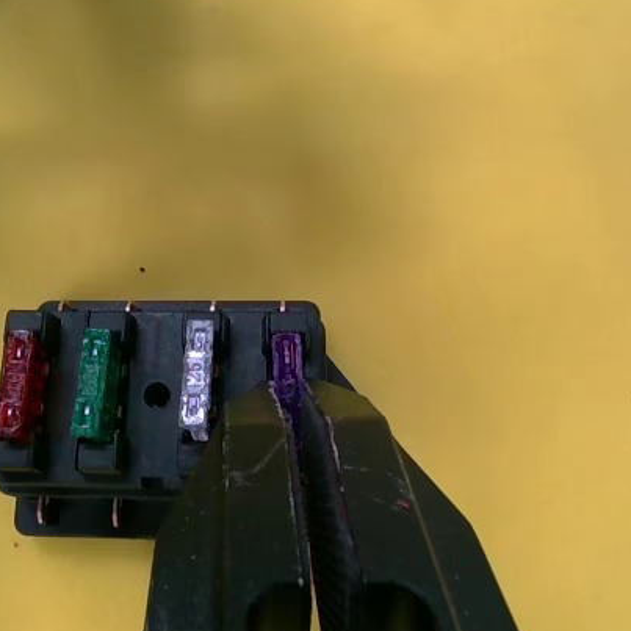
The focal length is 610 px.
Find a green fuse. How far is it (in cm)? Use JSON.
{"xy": [94, 412], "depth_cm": 12.0}
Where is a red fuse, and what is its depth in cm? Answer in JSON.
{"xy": [24, 362], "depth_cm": 12.4}
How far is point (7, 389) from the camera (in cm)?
12.3
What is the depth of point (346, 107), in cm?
17.1
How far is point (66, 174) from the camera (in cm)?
16.6
